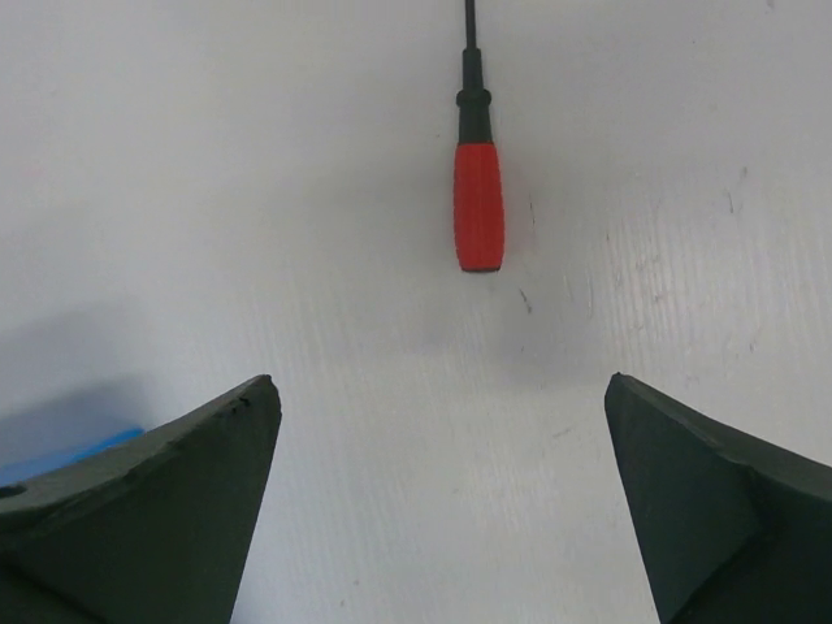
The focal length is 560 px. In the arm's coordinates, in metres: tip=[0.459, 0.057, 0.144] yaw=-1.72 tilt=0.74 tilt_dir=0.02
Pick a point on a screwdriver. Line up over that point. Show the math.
Screwdriver: pixel (477, 182)
Spot straight below the gripper: (488, 313)
Gap right in the image ~ -0.005 m
Gap up in the image ~ 0.062 m
Image right, in the arm's axes = (cos(yaw), sin(yaw)) = (cos(-1.72), sin(-1.72)) = (-0.149, -0.989)
Image up, in the arm's axes = (-sin(yaw), cos(yaw)) = (0.989, -0.149)
Move = gap right * image right + gap up * image up = -0.005 * (-0.149, -0.989) + 0.062 * (0.989, -0.149) = (0.062, -0.004) m
Target = tip + move = (0.459, 0.057) + (0.062, -0.004) = (0.521, 0.053) m
Distance to move = sqrt(0.062**2 + (-0.004)**2) = 0.062 m
Lined up before moving (within 0.02 m)? 0.062 >= 0.02, so no
